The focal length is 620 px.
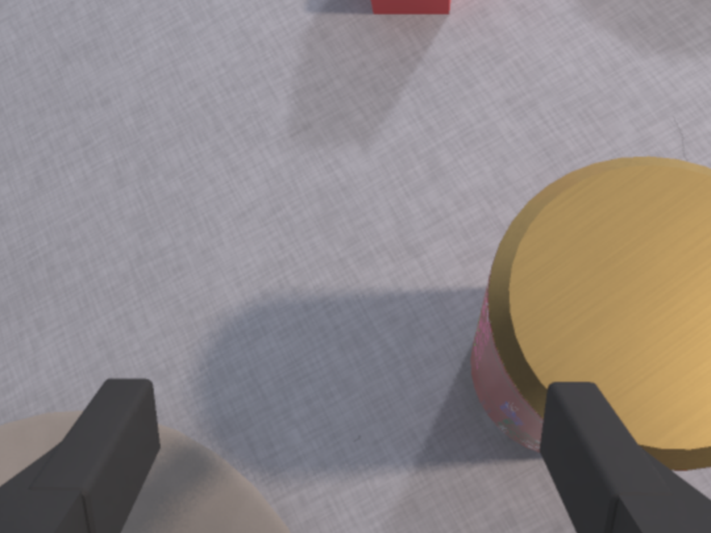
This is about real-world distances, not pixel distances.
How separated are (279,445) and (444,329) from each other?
8.1cm

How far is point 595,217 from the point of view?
0.430 feet

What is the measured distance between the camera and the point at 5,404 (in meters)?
0.270

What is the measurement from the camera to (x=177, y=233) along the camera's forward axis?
28.0 centimetres

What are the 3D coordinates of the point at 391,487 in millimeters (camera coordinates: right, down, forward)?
(14, 85, 238)

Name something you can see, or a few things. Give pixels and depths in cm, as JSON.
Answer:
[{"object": "can", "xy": [653, 311], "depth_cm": 12.4}]

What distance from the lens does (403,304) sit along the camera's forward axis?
256mm

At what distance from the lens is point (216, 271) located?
27.3 centimetres

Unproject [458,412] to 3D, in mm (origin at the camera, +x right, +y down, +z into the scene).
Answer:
(40, 57, 242)

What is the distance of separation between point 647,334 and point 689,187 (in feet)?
0.108

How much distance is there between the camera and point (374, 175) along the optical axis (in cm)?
27.4

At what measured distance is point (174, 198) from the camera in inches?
11.24

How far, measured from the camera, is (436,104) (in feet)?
0.915
